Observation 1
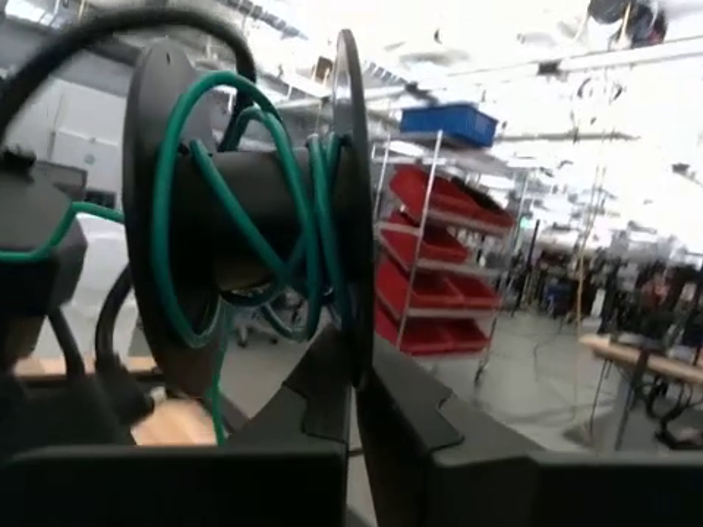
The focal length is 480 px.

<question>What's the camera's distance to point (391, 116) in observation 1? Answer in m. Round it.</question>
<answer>Close to 5.0 metres.</answer>
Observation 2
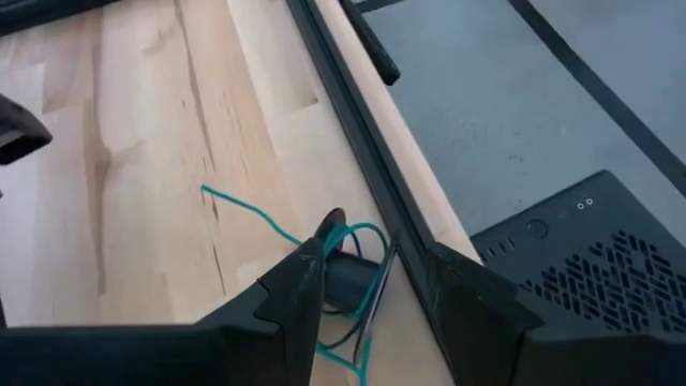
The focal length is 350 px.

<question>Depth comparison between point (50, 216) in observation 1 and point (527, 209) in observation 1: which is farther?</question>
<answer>That's point (527, 209) in observation 1.</answer>
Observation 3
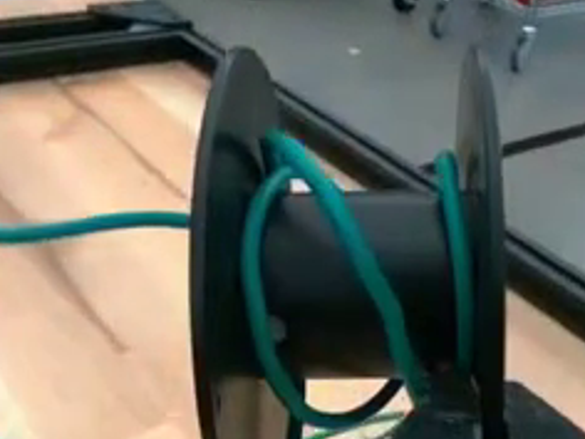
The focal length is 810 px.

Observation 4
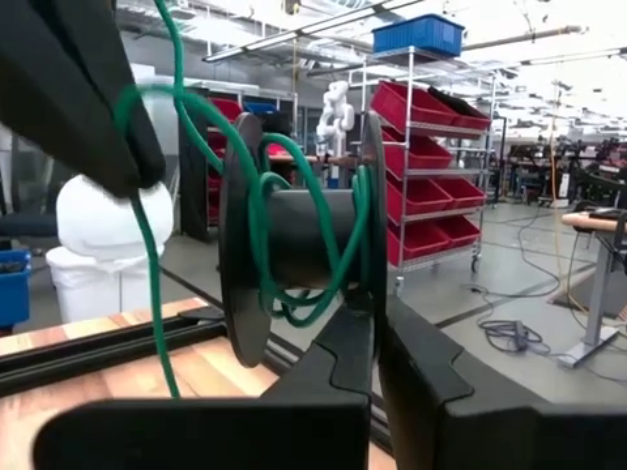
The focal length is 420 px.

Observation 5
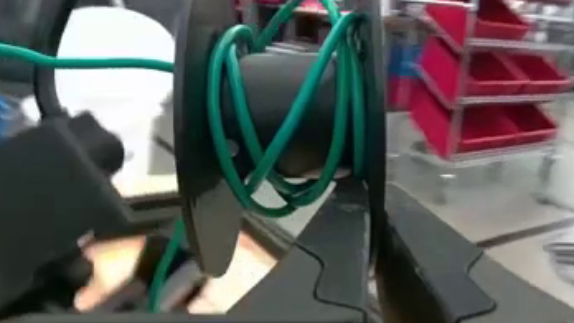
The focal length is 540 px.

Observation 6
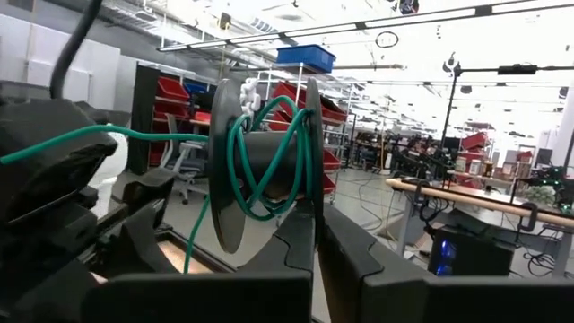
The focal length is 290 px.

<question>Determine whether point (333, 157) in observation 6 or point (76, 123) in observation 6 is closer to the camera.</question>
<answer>Point (76, 123) in observation 6, it seems.</answer>
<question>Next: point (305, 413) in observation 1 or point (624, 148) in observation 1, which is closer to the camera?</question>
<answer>Point (305, 413) in observation 1 is nearer.</answer>
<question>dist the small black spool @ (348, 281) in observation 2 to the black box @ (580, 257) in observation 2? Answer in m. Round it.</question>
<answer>Best guess: 0.3 metres.</answer>
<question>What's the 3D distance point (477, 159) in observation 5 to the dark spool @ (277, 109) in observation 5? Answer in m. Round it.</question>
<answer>Close to 3.2 metres.</answer>
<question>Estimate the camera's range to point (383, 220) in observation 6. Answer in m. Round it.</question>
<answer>I'd say 3.8 metres.</answer>
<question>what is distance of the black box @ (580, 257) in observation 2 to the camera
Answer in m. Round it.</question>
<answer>About 0.4 metres from the camera.</answer>
